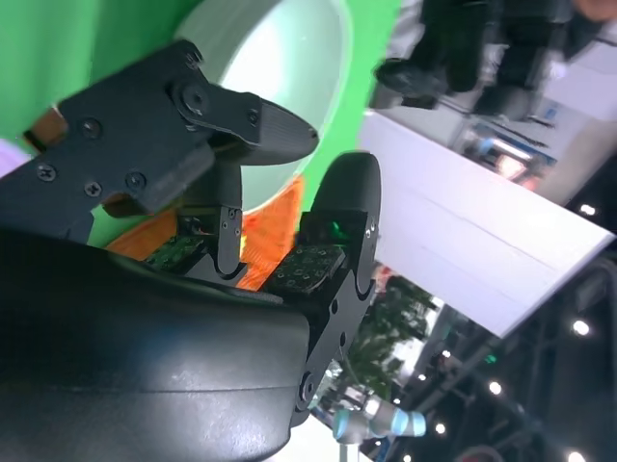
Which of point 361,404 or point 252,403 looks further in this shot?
point 361,404

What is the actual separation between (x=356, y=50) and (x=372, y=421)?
109.8 centimetres

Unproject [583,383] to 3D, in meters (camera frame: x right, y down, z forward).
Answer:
(2.665, 1.516, 3.650)

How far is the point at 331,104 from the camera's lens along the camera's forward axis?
0.438 metres

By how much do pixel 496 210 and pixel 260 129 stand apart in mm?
2599

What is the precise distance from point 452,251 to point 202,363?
2.809m

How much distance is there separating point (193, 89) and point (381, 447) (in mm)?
5906

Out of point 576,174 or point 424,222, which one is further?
point 576,174

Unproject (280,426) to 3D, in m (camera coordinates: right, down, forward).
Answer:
(-0.006, 0.035, 0.067)

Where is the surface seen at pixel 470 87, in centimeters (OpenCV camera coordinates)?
(9.4, -8.6, 22.3)

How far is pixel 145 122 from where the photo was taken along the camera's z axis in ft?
0.221

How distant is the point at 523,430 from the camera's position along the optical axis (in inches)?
159.96

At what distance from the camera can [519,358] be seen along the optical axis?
15.748 ft

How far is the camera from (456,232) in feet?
8.537

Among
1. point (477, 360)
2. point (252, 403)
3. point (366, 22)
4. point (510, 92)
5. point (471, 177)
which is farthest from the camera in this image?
point (477, 360)

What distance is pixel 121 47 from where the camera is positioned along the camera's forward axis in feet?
0.866

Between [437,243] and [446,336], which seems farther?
[446,336]

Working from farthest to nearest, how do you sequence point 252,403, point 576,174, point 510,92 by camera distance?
point 576,174 > point 510,92 > point 252,403

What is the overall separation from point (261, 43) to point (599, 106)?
441.7cm

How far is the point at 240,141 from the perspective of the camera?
8.4 centimetres

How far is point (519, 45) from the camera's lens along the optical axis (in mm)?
218

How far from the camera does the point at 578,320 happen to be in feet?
13.890

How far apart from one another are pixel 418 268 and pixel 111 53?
282.4 centimetres
